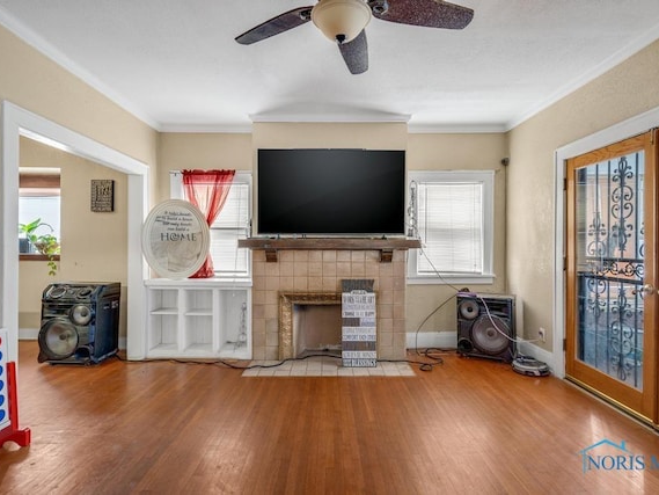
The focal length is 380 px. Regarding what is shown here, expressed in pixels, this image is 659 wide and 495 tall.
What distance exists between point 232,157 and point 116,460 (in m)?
3.19

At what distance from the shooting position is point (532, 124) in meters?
3.84

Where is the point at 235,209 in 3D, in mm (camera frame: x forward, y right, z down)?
(4399, -1087, -443)

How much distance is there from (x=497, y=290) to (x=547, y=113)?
6.46 ft

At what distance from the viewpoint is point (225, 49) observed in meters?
2.68

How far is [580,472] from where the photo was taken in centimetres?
200

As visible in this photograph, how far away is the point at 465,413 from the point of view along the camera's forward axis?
107 inches

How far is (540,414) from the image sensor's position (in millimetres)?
2693

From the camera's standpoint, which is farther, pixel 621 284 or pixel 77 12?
pixel 621 284

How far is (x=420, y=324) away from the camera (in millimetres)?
4411

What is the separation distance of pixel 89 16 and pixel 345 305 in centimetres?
295

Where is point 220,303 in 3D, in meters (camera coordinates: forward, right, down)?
(4.03, -1.16, 0.59)

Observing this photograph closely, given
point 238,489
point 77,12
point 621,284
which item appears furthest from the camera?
point 621,284

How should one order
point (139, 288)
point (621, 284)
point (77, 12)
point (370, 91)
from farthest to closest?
1. point (139, 288)
2. point (370, 91)
3. point (621, 284)
4. point (77, 12)

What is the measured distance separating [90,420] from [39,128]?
2.04m

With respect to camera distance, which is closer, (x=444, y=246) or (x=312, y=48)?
(x=312, y=48)

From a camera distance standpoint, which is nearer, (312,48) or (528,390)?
(312,48)

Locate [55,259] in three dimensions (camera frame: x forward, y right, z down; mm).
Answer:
(4689, -3372, 143)

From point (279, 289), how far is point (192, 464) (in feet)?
6.58

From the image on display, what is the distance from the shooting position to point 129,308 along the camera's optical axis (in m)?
4.03

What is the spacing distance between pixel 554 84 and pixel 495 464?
3.03 m

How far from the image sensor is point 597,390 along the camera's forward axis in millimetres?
3001

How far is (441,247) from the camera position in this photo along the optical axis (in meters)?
4.42
